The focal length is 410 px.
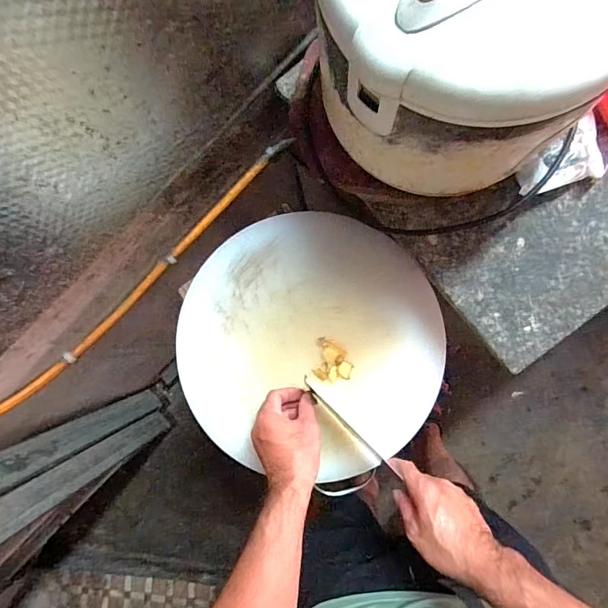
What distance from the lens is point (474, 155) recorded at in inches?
13.86

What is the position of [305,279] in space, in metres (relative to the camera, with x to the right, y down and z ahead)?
(0.003, -0.035, 0.585)

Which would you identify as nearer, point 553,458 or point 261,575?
point 261,575

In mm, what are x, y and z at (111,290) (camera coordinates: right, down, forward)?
(-302, -21, 639)

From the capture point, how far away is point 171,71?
15.87 inches

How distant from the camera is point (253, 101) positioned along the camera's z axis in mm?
547

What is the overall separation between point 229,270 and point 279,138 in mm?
255

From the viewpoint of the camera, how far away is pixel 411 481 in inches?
17.56

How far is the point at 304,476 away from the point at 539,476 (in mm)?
1096

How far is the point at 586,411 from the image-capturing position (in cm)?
121.1

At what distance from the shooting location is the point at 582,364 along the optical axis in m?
1.21

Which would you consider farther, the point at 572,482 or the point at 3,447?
the point at 572,482

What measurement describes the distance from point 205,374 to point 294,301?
160 millimetres

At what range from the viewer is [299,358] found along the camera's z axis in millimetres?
571

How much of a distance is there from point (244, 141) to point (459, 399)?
38.54 inches

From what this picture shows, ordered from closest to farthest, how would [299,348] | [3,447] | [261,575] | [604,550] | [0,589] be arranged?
1. [261,575]
2. [299,348]
3. [3,447]
4. [0,589]
5. [604,550]

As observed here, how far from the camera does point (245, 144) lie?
61.5 cm

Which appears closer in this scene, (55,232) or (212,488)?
(55,232)

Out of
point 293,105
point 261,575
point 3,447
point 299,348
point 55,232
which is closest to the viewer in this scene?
point 261,575

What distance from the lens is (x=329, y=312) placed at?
1.925 feet

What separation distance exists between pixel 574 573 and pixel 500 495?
29.8cm

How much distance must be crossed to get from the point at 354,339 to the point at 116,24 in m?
0.44

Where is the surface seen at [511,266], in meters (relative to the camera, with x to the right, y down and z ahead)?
(0.245, -0.045, 0.480)
